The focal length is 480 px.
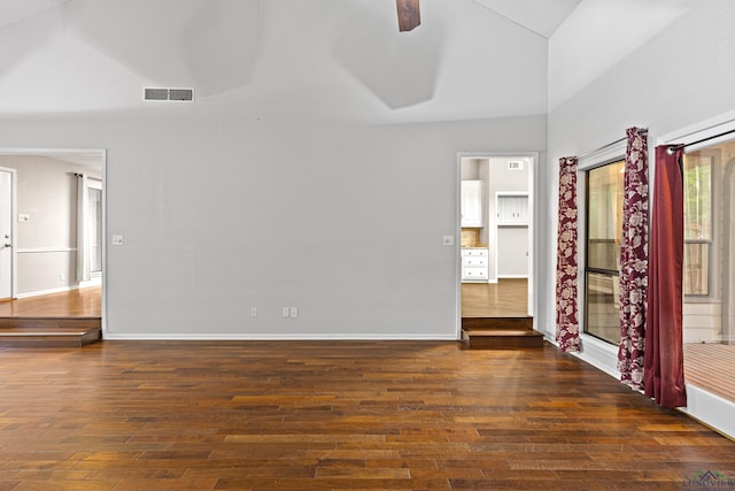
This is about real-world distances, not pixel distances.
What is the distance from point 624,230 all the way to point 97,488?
409 cm

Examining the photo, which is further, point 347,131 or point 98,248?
point 98,248

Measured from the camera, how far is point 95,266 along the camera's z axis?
11.0m

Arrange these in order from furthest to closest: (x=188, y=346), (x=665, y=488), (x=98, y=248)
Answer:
(x=98, y=248), (x=188, y=346), (x=665, y=488)

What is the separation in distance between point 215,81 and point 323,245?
2.43 metres

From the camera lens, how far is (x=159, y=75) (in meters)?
5.86

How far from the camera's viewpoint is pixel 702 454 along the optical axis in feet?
9.04

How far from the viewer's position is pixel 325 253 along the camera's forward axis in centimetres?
591

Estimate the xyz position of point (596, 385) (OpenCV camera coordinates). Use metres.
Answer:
(1.97, 1.21, 4.09)

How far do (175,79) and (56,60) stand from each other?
56.5 inches

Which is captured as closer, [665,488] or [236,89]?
[665,488]

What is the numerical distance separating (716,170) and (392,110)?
11.3 ft

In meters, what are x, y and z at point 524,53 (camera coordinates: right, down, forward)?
(1.96, -2.39, 5.93)

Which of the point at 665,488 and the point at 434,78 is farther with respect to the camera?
the point at 434,78

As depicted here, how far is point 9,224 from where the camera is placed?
26.6 ft

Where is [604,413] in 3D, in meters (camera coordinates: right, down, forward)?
(1.71, 1.21, 3.43)

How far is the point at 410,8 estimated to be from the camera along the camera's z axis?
3.12m

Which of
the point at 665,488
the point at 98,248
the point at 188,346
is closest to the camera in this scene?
the point at 665,488

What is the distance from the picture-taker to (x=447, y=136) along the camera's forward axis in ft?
19.4

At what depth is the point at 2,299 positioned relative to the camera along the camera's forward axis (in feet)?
25.9

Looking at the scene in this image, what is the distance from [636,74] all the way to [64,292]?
9821mm

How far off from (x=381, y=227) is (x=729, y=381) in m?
3.68

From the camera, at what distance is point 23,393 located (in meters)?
3.85
